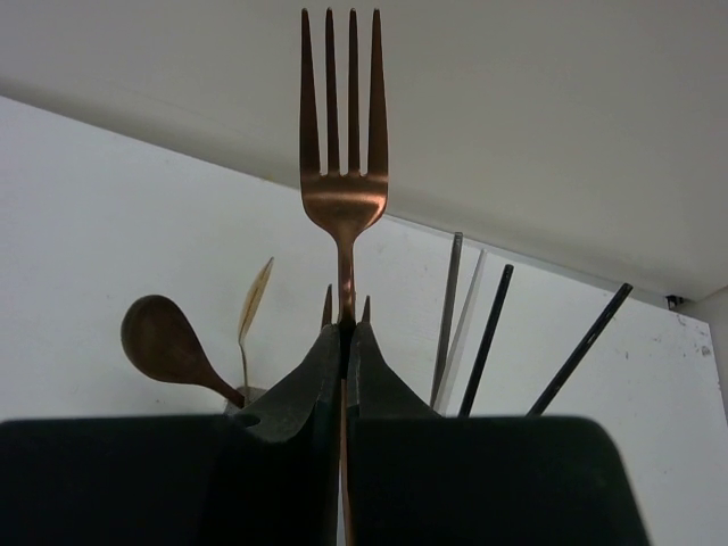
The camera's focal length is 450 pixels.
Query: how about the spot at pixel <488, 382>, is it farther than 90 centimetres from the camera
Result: No
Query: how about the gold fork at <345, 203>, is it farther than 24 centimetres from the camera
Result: No
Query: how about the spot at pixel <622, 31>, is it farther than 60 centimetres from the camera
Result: No
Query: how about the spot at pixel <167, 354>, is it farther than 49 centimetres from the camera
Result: No
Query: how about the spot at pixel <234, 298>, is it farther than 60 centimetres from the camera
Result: No
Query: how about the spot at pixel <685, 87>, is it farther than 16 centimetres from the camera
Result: Yes
